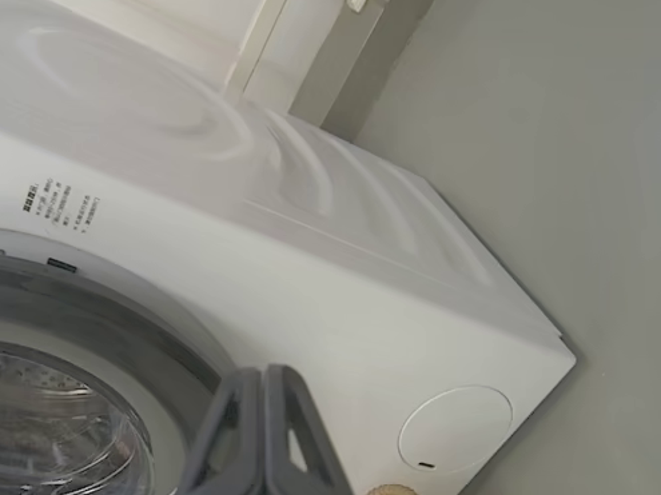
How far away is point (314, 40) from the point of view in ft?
3.668

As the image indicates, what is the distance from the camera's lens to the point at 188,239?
0.406 metres

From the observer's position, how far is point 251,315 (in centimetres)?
43.9

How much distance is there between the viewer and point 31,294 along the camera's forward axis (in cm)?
35.3

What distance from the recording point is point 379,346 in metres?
0.480

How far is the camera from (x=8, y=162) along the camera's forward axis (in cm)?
35.7

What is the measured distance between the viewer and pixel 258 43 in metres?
1.045
